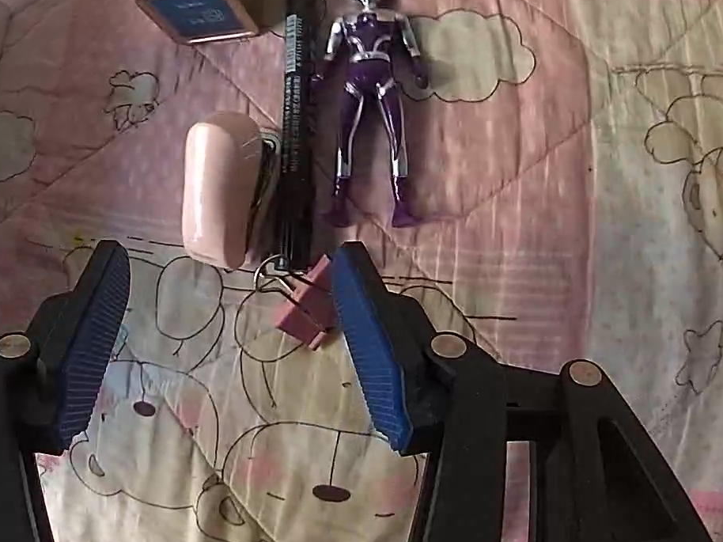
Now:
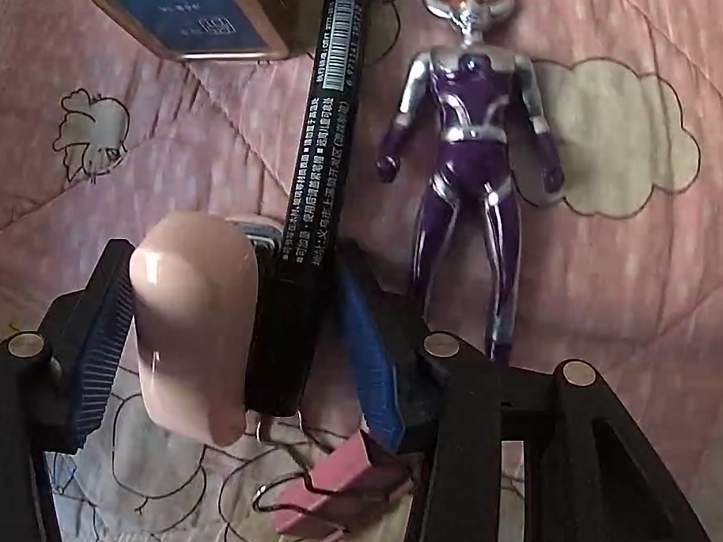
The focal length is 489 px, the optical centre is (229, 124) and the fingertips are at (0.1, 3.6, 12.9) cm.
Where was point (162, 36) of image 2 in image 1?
[179, 27]
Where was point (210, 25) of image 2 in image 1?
[209, 16]
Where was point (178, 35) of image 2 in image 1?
[189, 24]
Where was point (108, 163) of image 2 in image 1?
[146, 113]
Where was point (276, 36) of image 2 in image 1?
[250, 21]
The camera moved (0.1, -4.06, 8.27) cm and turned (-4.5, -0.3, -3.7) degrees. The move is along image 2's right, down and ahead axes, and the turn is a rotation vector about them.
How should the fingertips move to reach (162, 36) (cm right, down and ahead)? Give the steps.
Same point in image 1: (179, 27)
Lens distortion: small
Corrected for the turn = (179, 27) rotated by (4.5, 0.3, 3.7) degrees = (188, -17)
Parallax in y = -17 - 36 = -53 px
Pixels from centre = -17 - 124 = -141 px
Depth = (focal length * move down - pixels from centre * move ahead) / parallax = (489 * (-4.06) - (-141) * 8.27) / (-53) = (-1985.34 - (-1166.07)) / (-53) = -819.27 / (-53) = 15.5 cm
Right of the camera = (x - centre x) * depth / focal length = (162 - 229) * 15.5 / 489 = -2.1 cm
Down from the camera = (y - centre y) * depth / focal length = (36 - 124) * 15.5 / 489 = -2.8 cm
From the fingertips = (right, down, depth) - fingertips = (-2.1, -2.8, 15.5) - (0.1, 3.6, 12.9) = (-2.2, -6.4, 2.6) cm
Would closing now pinch that exact spot? no
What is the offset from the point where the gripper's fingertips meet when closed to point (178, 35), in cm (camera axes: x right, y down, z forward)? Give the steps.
Same point in image 1: (189, 24)
Lens distortion: small
Corrected for the turn = (189, 24) rotated by (4.5, 0.3, 3.7) degrees = (199, -19)
Parallax in y = -19 - 35 = -54 px
Pixels from centre = -19 - 124 = -143 px
Depth = (focal length * move down - pixels from centre * move ahead) / parallax = (489 * (-4.06) - (-143) * 8.27) / (-54) = (-1985.34 - (-1182.61)) / (-54) = -802.73 / (-54) = 14.9 cm
Right of the camera = (x - centre x) * depth / focal length = (178 - 229) * 14.9 / 489 = -1.6 cm
Down from the camera = (y - centre y) * depth / focal length = (35 - 124) * 14.9 / 489 = -2.7 cm
From the fingertips = (right, down, depth) - fingertips = (-1.6, -2.7, 14.9) - (0.1, 3.6, 12.9) = (-1.7, -6.3, 2.0) cm
Would closing now pinch that exact spot? no
